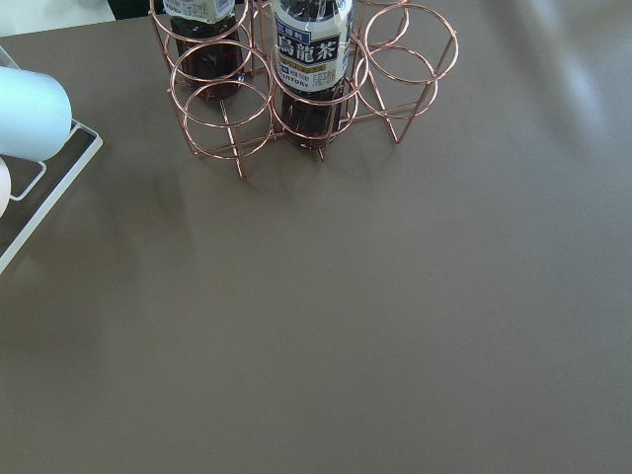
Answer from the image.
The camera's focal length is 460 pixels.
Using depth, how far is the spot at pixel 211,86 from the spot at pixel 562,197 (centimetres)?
The distance is about 40.5 cm.
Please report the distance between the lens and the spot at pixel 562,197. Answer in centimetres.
Around 51.6 cm.
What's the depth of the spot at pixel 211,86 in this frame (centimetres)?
That's 48.4 cm.
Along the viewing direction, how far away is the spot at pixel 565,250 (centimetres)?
49.8 cm.
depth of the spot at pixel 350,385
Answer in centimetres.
Roughly 43.9 cm.
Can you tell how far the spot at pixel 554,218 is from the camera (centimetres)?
The spot at pixel 554,218 sits about 50.8 cm away.
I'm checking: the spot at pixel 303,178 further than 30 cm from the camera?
Yes.
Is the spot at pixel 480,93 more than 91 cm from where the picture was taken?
No.
